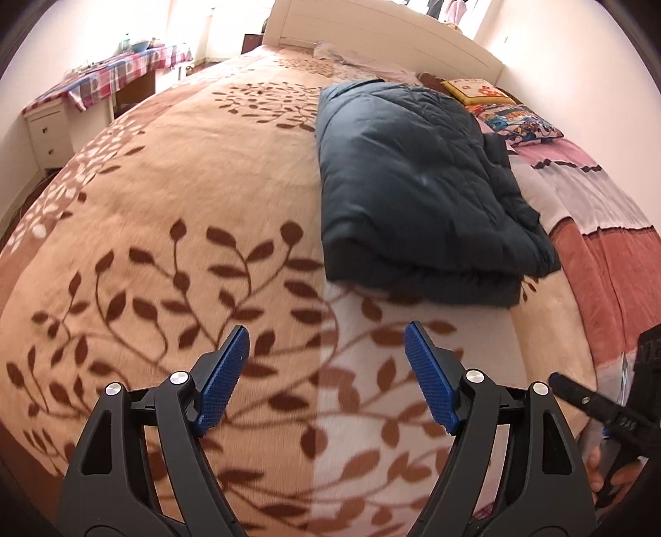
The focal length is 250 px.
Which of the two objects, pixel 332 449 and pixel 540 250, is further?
pixel 540 250

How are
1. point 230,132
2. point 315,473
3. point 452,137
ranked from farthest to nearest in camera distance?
1. point 230,132
2. point 452,137
3. point 315,473

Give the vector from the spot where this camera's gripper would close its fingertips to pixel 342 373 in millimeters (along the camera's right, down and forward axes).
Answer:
(11, 43, 38)

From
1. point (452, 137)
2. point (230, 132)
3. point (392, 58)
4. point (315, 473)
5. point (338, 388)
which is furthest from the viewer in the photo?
point (392, 58)

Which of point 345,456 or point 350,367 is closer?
point 345,456

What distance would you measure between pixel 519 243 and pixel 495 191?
7.8 centimetres

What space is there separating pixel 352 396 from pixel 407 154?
19.3 centimetres

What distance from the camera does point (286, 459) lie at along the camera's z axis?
0.396 feet

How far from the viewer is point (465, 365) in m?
0.197

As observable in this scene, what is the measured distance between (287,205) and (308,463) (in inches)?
9.12

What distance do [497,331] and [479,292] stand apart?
6.6 centimetres

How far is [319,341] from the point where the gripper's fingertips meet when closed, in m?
0.055

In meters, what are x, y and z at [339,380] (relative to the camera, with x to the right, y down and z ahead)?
(0.009, 0.082, 0.165)

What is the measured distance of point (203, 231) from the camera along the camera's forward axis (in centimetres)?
20.9

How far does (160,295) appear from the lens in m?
0.163

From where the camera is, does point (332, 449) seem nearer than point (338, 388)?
Yes

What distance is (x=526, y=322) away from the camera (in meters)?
0.258

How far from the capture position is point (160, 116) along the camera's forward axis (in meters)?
0.330

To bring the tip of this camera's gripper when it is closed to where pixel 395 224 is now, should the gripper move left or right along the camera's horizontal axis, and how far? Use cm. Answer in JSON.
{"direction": "right", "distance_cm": 4.4}

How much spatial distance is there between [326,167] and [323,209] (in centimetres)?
4.4

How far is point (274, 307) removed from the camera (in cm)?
18.7

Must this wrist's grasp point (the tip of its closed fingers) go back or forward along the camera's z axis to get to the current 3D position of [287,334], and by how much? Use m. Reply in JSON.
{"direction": "forward", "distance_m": 0.046}

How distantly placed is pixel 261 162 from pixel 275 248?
0.141 meters

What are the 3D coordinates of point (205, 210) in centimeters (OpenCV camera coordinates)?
(-12.0, -5.3, 22.4)

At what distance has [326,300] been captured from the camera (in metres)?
0.202

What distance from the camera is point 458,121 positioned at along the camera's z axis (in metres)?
0.233

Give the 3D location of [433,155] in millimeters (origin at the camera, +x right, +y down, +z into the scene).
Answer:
(93, -95, 193)
